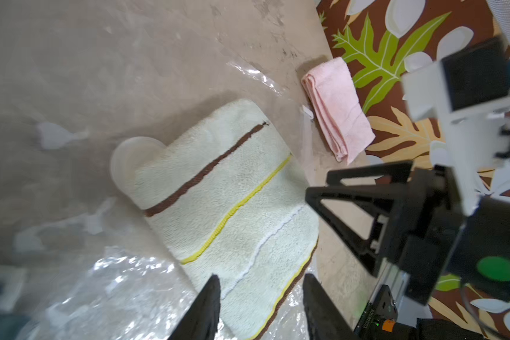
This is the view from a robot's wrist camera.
Is the striped towel seen at column 218, row 193 a place that the pink towel seen at column 326, row 82 reaches by moving closer to the camera or farther from the camera? Closer.
Can you tell me if the pink towel seen at column 326, row 82 is right or left of the striped towel seen at column 218, row 193 in this shot? Right.
For the pink towel seen at column 326, row 82 to reach the striped towel seen at column 218, row 193, which vertical direction in the image does it need to move? Down.
